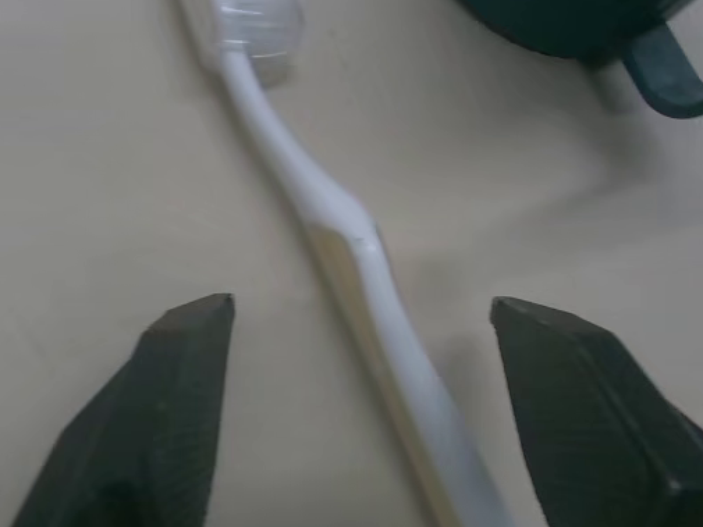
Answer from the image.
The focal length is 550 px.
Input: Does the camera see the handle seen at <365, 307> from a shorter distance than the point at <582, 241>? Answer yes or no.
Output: yes
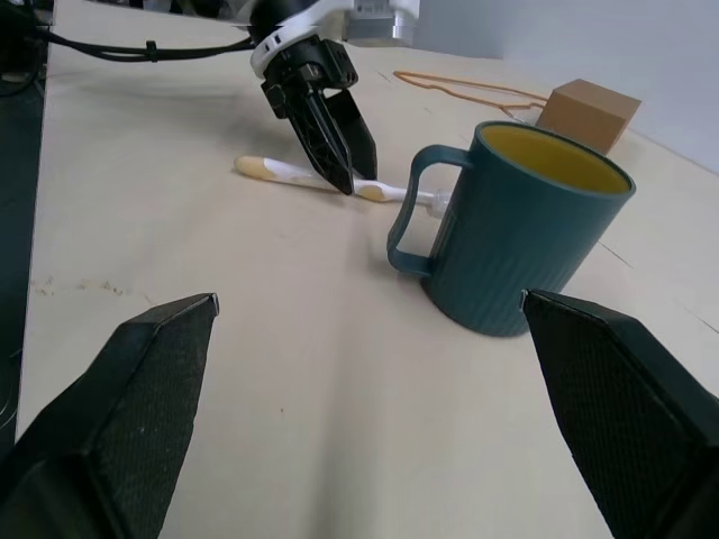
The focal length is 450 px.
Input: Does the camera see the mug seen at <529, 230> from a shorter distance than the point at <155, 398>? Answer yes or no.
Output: no
